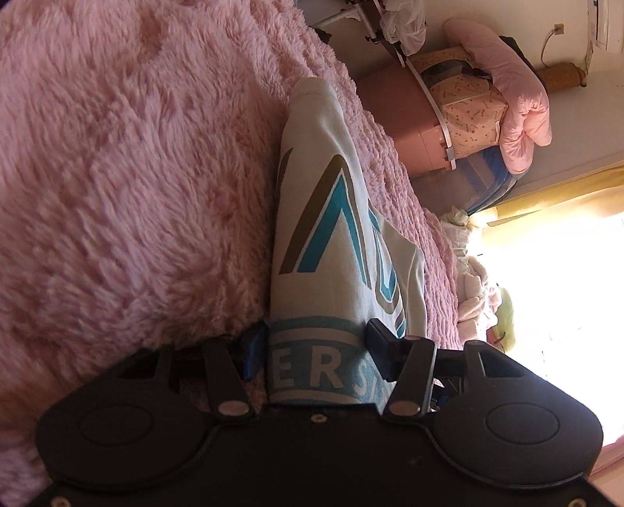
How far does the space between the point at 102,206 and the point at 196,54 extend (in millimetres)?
103

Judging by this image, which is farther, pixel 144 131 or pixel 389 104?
pixel 389 104

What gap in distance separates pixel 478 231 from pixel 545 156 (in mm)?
664

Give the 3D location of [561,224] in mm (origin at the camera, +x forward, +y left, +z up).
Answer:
(1191, -1327, 166)

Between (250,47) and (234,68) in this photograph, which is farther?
(250,47)

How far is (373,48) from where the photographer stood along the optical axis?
122.0 centimetres

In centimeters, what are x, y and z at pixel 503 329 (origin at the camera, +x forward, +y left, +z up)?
(139.6, -104.9, -43.4)

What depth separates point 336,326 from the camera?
0.118 meters

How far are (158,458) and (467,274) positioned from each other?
1457mm

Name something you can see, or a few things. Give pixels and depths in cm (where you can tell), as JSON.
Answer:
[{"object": "bright window", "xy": [553, 293]}, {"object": "small white sweatshirt", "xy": [332, 242], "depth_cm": 13.8}, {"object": "pink storage box", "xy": [397, 129], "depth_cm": 118.5}, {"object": "pink fluffy blanket", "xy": [116, 155], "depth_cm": 7.6}]

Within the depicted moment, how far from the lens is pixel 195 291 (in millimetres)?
104

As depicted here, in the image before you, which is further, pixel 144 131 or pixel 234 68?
pixel 234 68

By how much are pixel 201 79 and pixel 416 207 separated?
0.948 meters

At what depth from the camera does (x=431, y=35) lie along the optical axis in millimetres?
1169

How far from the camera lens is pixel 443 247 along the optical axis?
1206 mm

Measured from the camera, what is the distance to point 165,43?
0.099 metres

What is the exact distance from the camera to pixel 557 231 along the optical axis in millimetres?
1210

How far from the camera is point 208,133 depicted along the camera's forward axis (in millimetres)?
122
